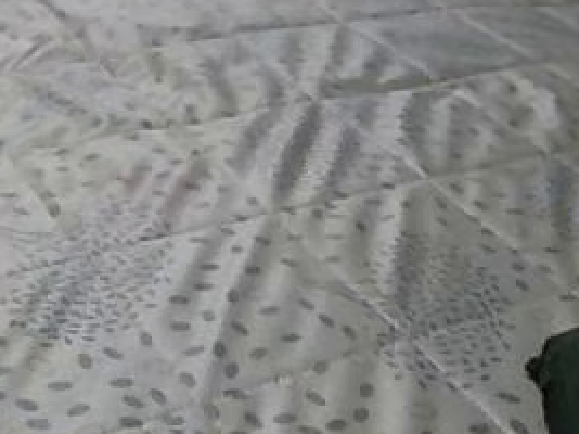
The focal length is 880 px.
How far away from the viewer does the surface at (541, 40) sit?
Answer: Its depth is about 70.2 centimetres.
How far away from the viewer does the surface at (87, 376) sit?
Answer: Its depth is about 33.0 centimetres.
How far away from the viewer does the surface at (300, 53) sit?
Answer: Its depth is about 61.2 centimetres.
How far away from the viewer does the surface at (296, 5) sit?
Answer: Its depth is about 68.5 centimetres.
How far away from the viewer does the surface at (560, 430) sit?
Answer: Its depth is about 10.2 centimetres.
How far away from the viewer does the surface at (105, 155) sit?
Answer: Its depth is about 46.8 centimetres.
